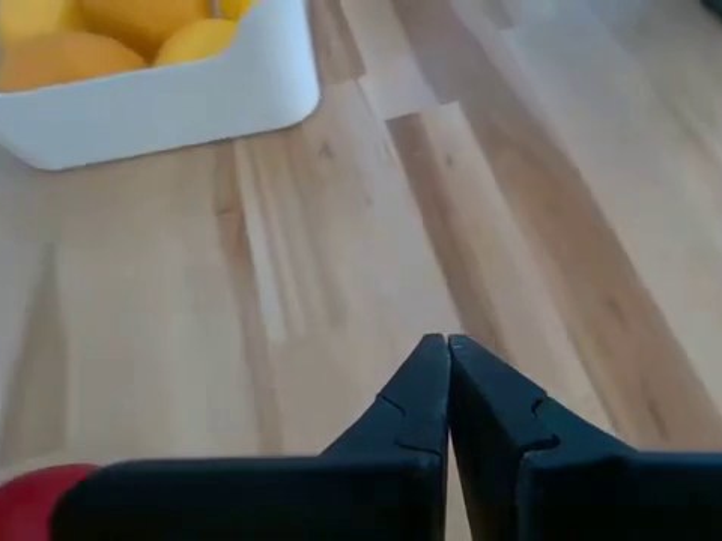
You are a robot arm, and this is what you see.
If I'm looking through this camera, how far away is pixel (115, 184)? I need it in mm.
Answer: It's about 287 mm away.
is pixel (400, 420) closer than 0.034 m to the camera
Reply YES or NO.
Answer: NO
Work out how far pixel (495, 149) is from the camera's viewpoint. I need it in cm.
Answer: 25.9 cm from the camera.
